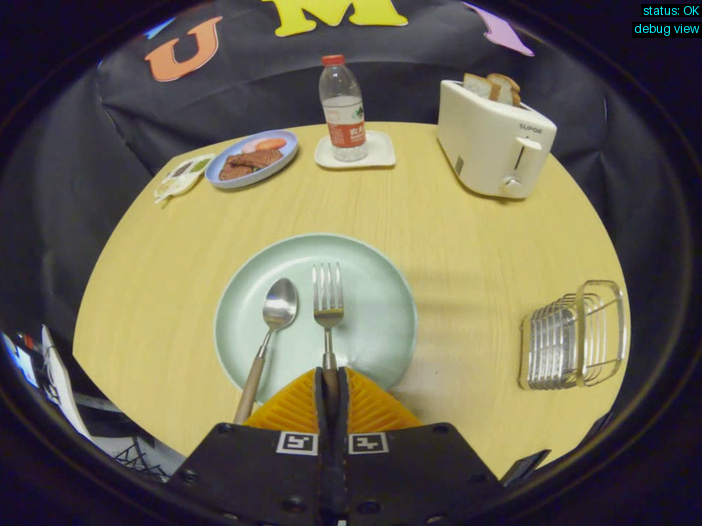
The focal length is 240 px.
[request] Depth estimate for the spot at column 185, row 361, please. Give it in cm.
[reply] 20.9 centimetres
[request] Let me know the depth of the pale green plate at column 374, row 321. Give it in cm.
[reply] 22.3 centimetres
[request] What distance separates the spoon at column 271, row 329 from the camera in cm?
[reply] 22.0 centimetres
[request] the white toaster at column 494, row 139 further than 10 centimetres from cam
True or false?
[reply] True
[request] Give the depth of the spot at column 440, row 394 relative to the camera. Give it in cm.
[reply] 17.9 centimetres
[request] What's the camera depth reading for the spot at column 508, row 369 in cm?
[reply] 18.0 centimetres
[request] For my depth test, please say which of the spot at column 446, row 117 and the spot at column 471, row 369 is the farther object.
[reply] The spot at column 446, row 117
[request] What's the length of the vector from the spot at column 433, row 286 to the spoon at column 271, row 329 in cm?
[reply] 17.7 centimetres
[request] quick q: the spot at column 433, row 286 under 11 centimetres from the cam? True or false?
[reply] False
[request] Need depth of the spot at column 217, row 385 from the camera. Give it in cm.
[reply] 19.5 centimetres
